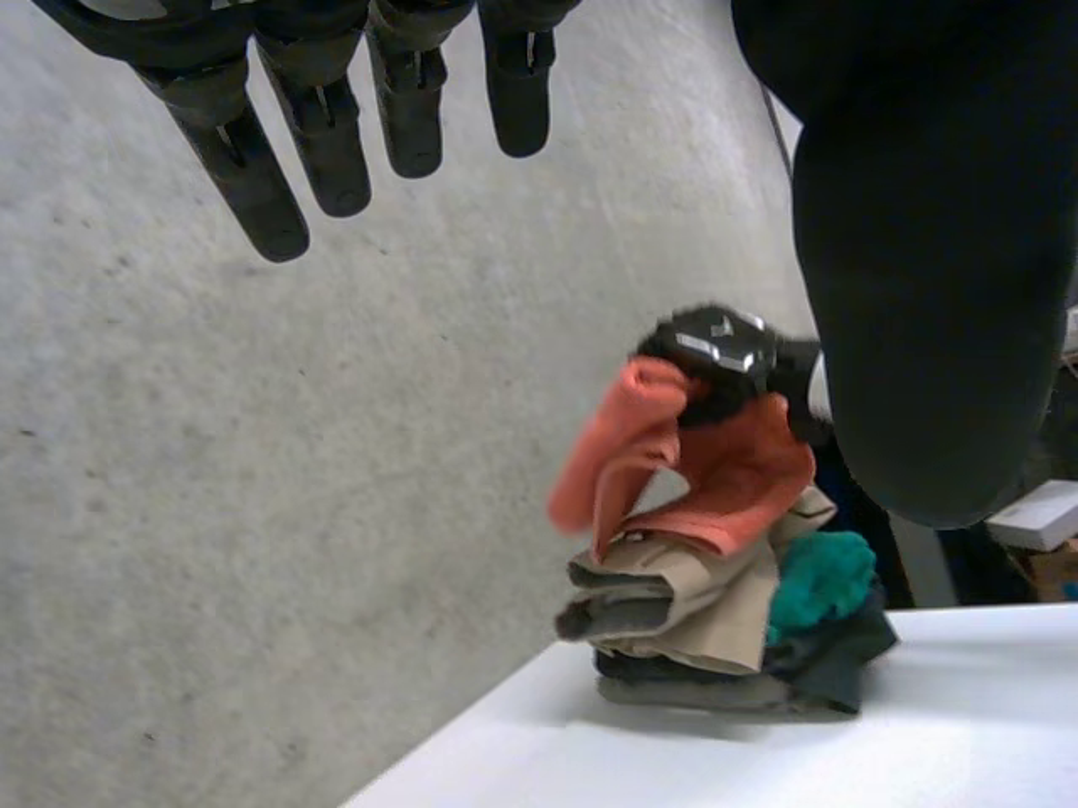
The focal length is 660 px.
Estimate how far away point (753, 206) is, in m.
2.166
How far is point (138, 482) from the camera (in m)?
0.593
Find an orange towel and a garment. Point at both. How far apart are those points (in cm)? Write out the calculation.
Orange towel: at (747, 470), depth ≈ 58.0 cm
Garment: at (829, 568), depth ≈ 58.1 cm
Offset in the image plane ≈ 11.4 cm
Depth offset = 58.1 - 58.0 = 0.1 cm
Total distance = sqrt(offset in the image plane^2 + depth offset^2) = sqrt(11.4^2 + 0.1^2) = 11.4 cm
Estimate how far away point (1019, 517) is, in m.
1.604
